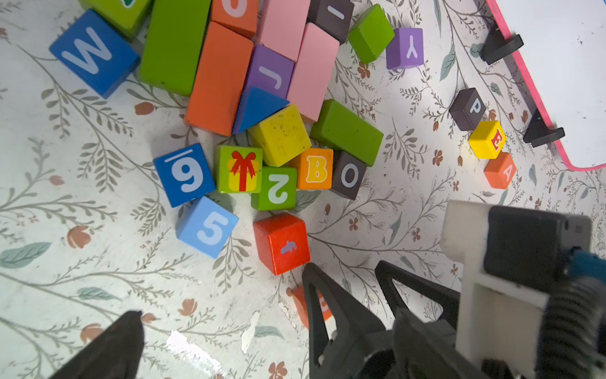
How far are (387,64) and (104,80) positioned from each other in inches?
8.77

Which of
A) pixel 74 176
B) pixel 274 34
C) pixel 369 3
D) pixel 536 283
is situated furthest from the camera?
pixel 369 3

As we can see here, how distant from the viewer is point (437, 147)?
0.30 m

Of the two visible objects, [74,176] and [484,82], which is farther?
[484,82]

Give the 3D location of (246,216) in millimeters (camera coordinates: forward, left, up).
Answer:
(194, 43, -18)

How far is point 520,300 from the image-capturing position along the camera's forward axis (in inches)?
4.56

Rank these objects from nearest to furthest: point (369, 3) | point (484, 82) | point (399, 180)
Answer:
point (369, 3), point (399, 180), point (484, 82)

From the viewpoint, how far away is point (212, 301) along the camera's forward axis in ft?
0.62

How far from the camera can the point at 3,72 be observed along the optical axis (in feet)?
0.37

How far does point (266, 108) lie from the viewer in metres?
0.16

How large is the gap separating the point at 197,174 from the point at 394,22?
0.22 m

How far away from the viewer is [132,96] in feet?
0.47

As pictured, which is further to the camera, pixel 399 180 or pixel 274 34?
pixel 399 180

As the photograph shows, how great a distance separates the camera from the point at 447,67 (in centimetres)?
28.9

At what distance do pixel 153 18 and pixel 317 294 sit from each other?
194mm

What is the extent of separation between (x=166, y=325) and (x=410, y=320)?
158 millimetres

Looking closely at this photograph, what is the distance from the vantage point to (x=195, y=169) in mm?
155

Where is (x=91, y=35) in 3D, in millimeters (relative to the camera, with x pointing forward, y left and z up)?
(119, 108, 73)

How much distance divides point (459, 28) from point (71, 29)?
34.1 centimetres

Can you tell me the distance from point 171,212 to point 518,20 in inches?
14.65

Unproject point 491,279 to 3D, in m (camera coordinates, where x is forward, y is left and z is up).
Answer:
(0.121, -0.077, -0.035)

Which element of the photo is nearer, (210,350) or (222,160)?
(222,160)

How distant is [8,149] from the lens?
0.388ft
